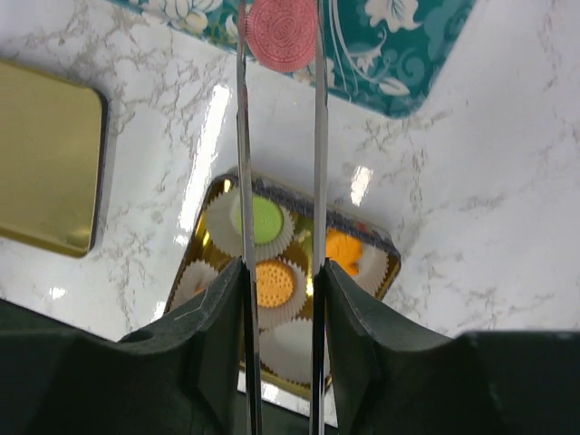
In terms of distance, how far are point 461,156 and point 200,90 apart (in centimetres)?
23.7

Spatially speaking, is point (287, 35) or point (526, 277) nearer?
point (287, 35)

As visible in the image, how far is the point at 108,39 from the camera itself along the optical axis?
1.020 ft

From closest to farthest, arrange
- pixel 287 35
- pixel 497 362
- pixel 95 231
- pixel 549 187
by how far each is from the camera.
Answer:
pixel 497 362 < pixel 287 35 < pixel 549 187 < pixel 95 231

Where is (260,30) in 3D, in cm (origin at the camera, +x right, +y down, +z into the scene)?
(-1.5, -10.2, 19.1)

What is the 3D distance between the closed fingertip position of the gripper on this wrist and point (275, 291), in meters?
0.203

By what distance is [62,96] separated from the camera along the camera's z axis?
326mm

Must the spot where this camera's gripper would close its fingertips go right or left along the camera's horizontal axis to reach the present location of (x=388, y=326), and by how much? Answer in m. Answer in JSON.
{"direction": "right", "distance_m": 0.024}

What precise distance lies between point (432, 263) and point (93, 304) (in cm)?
36.7

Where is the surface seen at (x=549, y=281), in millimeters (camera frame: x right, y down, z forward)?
(246, 59, 331)

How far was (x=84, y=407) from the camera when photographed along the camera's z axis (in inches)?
1.42

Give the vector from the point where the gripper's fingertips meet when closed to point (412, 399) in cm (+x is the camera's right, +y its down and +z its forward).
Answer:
(2.0, 0.5, -9.9)

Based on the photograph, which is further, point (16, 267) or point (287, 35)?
point (16, 267)

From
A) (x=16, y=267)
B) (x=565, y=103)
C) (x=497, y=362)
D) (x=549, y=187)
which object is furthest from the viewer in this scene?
(x=16, y=267)

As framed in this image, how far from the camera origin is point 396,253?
286mm

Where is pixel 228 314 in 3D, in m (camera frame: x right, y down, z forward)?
(-0.016, 0.026, 0.097)

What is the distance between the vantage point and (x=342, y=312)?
0.304 ft

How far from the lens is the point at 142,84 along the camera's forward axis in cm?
31.9

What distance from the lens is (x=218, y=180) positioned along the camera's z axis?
0.286m

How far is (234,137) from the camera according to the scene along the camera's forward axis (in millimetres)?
324

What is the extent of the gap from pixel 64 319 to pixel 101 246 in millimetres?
112

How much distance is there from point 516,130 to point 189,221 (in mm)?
306

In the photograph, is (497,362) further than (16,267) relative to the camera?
No

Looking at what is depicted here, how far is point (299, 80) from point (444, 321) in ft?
0.890

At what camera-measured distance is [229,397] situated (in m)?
0.099

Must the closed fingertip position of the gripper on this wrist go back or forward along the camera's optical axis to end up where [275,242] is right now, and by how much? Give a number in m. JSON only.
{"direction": "forward", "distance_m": 0.176}

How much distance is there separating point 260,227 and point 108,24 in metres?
0.223
